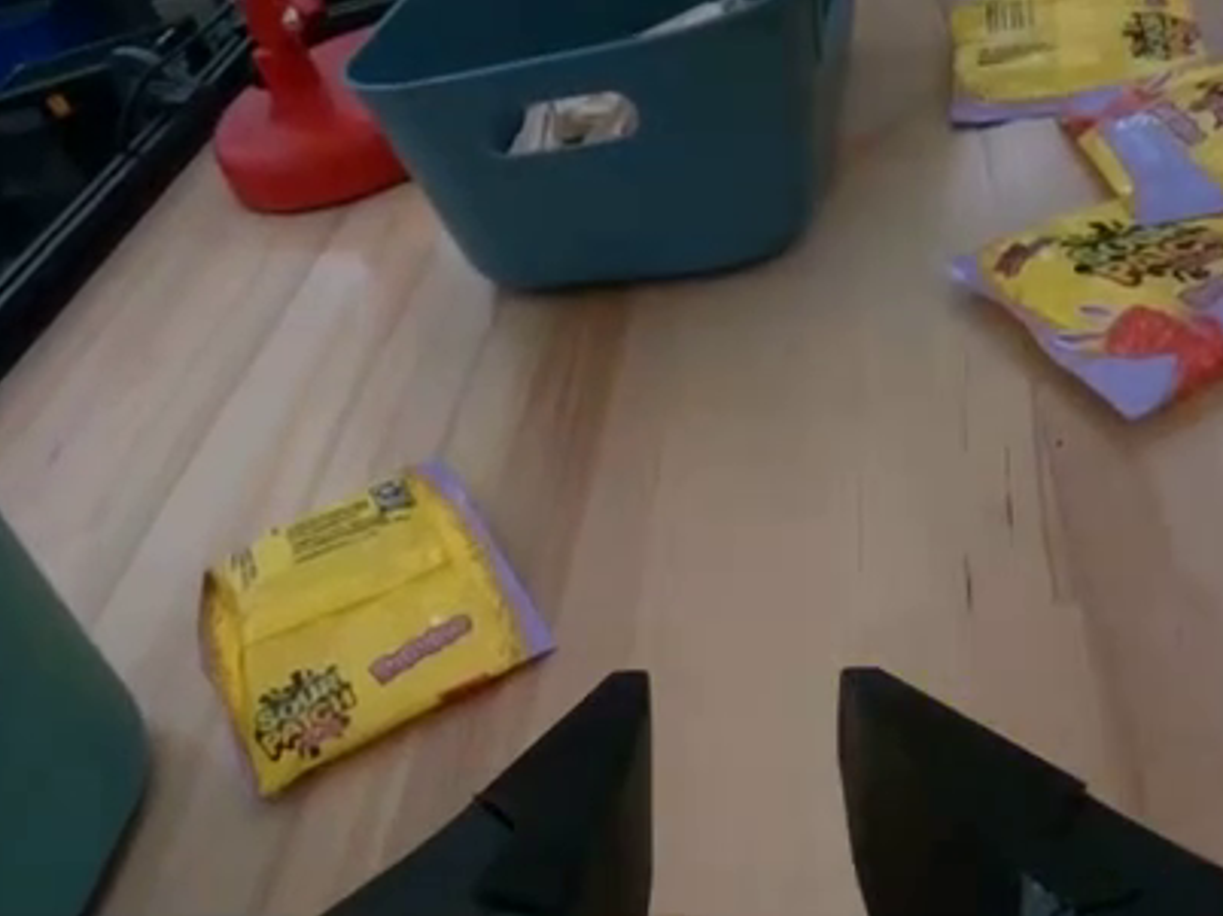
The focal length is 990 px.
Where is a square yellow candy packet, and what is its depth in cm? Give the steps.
Position in the image: (1051, 44)
Opposite edges: (953, 56), (1200, 56)
Apparent size = 1200 - 953 = 247 px
Real size: about 7.8 cm
Distance = focal length * real size / apparent size = 990 * 7.8 / 247 = 31.3 cm
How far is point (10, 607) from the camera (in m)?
0.19
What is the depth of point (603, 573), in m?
0.24
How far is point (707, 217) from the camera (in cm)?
28.8
